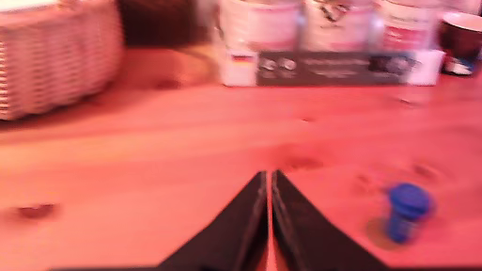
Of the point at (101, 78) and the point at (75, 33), the point at (101, 78) is lower.
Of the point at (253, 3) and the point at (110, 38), the point at (253, 3) is higher.
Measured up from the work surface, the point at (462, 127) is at 0 mm.
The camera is 267 mm above the work surface.
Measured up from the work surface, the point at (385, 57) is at 45 mm.
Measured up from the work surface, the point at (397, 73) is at 20 mm.
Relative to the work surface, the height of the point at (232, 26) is 77 mm.
